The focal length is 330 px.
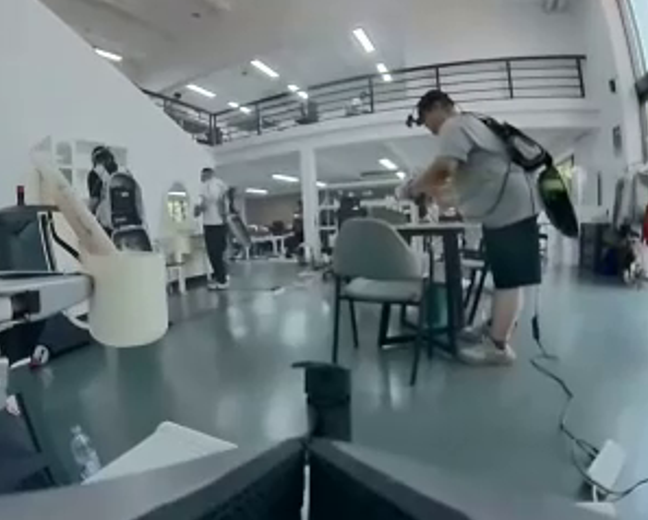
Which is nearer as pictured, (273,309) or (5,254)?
(5,254)

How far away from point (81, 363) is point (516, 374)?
2588 millimetres

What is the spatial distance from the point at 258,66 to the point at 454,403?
8.94m

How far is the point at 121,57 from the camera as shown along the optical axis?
6619mm

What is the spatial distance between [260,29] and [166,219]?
542.3 cm

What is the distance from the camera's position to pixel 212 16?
255.17 inches

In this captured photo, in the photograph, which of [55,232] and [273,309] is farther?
[273,309]

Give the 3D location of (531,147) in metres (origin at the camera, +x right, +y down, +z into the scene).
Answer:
(1.070, -0.589, 1.515)

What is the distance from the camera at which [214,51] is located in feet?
23.25

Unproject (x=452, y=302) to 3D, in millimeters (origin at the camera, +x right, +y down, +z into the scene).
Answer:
(744, 241, 1821)

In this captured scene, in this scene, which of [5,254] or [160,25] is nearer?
[5,254]

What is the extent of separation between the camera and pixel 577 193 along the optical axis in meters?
5.08

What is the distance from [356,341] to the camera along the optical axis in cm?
200.5

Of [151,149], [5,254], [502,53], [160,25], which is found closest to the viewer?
[5,254]

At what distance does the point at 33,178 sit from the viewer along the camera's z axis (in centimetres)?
256.4

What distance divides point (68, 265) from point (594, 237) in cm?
652.4

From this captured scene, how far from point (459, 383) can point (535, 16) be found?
267.00 inches

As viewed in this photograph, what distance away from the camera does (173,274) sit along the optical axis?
3.98 metres

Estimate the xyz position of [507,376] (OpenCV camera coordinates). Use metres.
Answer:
(0.945, 0.589, 1.510)

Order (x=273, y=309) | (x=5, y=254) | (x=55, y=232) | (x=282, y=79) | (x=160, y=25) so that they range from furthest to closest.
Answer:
1. (x=282, y=79)
2. (x=160, y=25)
3. (x=273, y=309)
4. (x=55, y=232)
5. (x=5, y=254)

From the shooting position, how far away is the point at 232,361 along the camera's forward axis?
188.5 cm

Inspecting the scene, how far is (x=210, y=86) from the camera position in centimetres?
832.6

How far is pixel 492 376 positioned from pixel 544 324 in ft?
3.61
